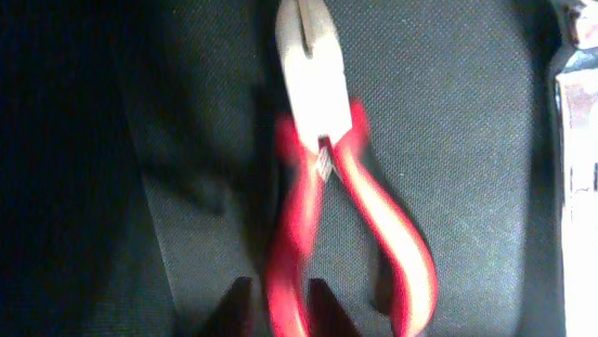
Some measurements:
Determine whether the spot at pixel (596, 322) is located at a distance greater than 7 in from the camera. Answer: No.
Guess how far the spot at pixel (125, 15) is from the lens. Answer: 9.1 cm.
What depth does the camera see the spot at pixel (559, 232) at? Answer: 10.1 cm.
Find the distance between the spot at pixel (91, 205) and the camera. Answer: 8.6 cm.
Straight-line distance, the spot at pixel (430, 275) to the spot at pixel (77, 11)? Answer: 11.6 cm.
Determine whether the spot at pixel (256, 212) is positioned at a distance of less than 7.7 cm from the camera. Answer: No.
